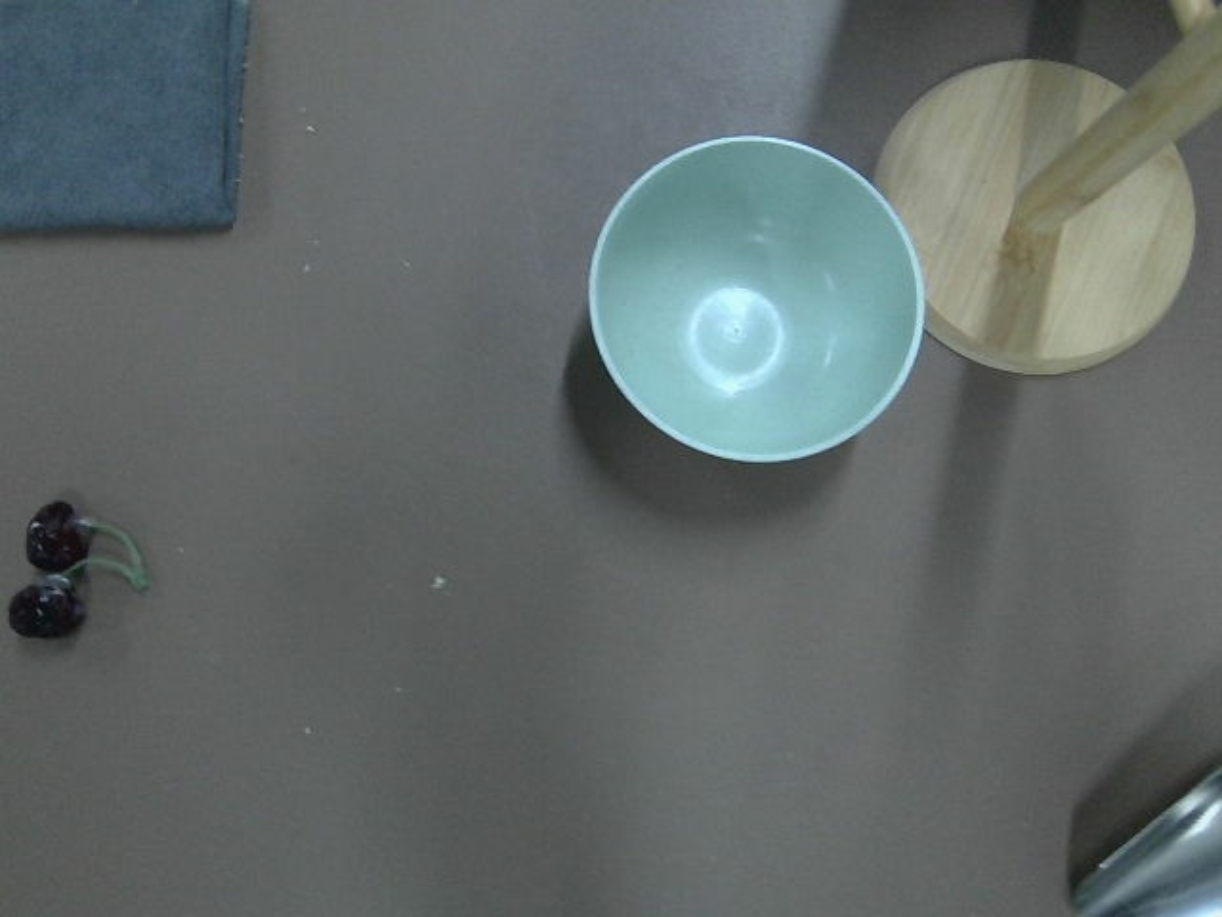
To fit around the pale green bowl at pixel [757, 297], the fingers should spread thirteen centimetres.
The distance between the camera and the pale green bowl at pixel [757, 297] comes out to forty centimetres.
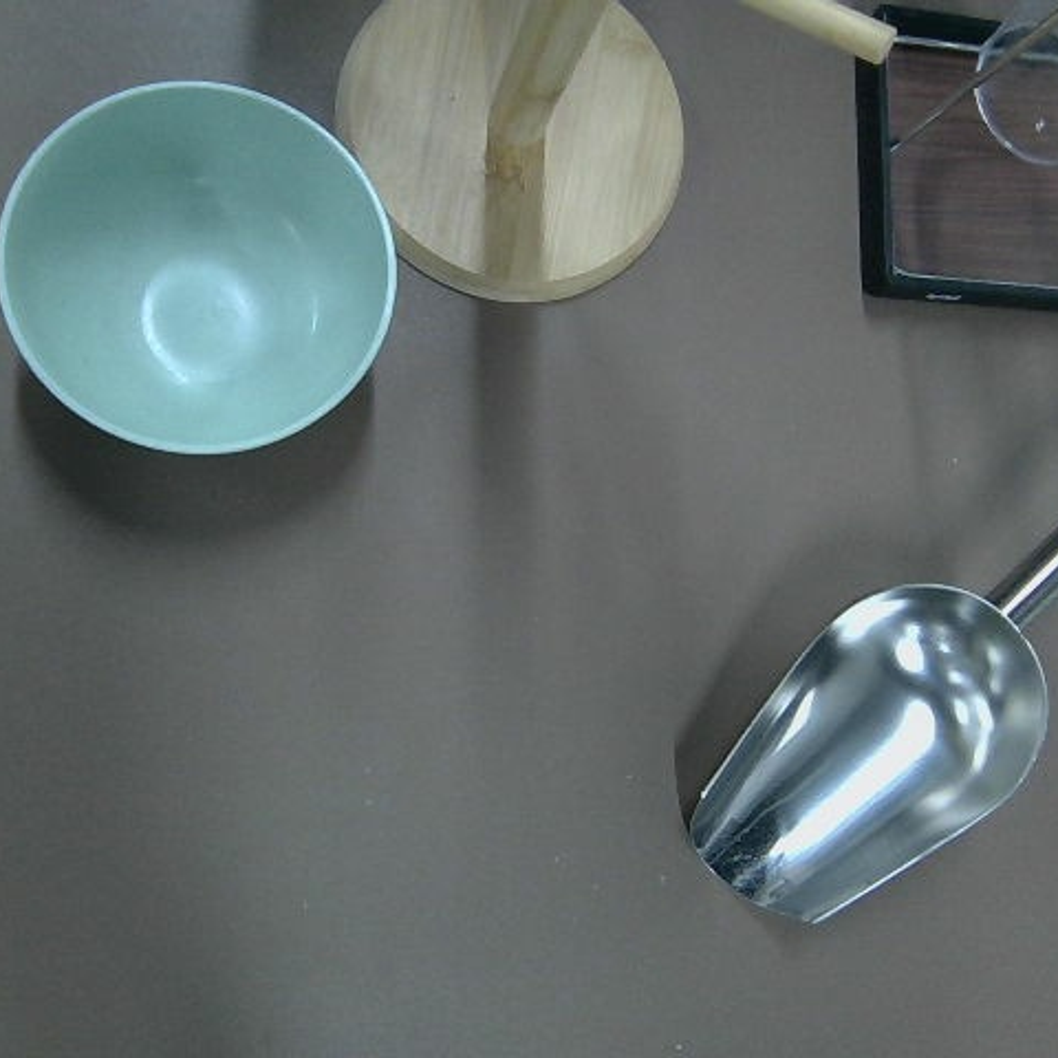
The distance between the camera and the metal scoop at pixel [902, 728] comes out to forty-one centimetres.
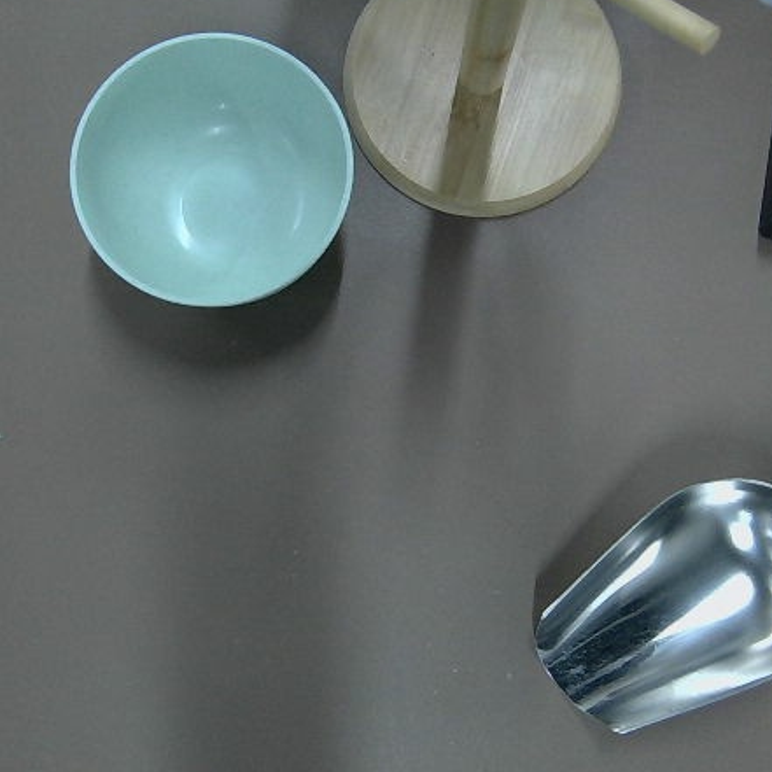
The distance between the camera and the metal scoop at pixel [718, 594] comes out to forty centimetres.
